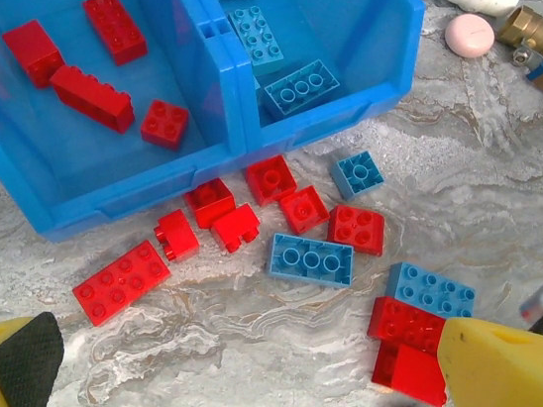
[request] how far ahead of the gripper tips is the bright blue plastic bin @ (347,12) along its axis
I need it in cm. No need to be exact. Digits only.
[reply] 30
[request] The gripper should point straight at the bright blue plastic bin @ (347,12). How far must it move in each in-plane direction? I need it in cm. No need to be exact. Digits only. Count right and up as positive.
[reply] +9, +7
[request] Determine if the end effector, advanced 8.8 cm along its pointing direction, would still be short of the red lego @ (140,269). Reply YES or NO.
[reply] YES.
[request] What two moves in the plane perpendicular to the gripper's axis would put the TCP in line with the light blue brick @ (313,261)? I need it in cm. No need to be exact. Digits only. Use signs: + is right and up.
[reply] +5, -11
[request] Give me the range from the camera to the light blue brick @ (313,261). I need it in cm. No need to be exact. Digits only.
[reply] 30
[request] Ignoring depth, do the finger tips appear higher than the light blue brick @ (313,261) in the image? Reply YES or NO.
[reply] NO.
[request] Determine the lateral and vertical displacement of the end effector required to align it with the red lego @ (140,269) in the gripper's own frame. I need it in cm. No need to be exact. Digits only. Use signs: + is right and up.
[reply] -8, -10
